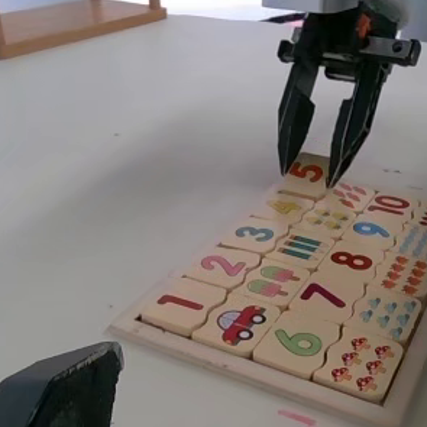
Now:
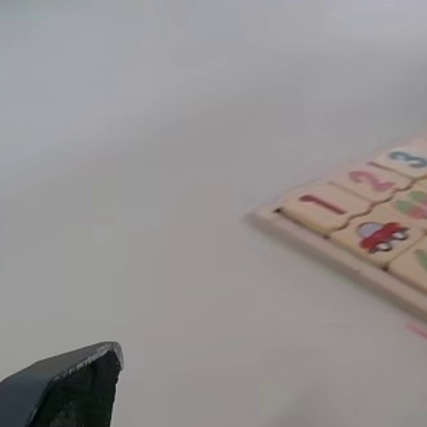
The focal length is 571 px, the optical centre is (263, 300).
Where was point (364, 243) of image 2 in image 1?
[226, 335]
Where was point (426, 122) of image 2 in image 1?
[265, 187]
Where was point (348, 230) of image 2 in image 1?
[209, 325]
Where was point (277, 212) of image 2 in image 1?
[137, 320]
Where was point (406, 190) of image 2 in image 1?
[256, 268]
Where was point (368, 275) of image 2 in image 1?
[235, 368]
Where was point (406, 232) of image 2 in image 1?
[263, 313]
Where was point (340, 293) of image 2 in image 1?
[213, 393]
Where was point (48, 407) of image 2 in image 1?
on the gripper
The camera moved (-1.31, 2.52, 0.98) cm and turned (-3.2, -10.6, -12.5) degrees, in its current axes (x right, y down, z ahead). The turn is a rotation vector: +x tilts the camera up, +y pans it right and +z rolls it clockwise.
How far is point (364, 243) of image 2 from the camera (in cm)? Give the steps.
Match in image 1: (226, 335)
Lens distortion: small
Corrected for the turn = (226, 335) rotated by (3.2, 10.6, 12.5) degrees = (328, 306)
Parallax in y = 306 − 243 = 63 px
Pixels from centre = 306 − 300 = 6 px
Depth = (focal length × move down − pixels from centre × move ahead) / parallax = (571 × 2.52 − 6 × 0.98) / 63 = (1438.92 − 5.88) / 63 = 1433.04 / 63 = 22.7 cm
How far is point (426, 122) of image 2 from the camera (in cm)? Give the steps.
Match in image 1: (265, 187)
Lens distortion: small
Corrected for the turn = (265, 187) rotated by (3.2, 10.6, 12.5) degrees = (401, 166)
Parallax in y = 166 − 122 = 44 px
Pixels from centre = 166 − 300 = -134 px
Depth = (focal length × move down − pixels from centre × move ahead) / parallax = (571 × 2.52 − (-134) × 0.98) / 44 = (1438.92 − (-131.32)) / 44 = 1570.24 / 44 = 35.7 cm
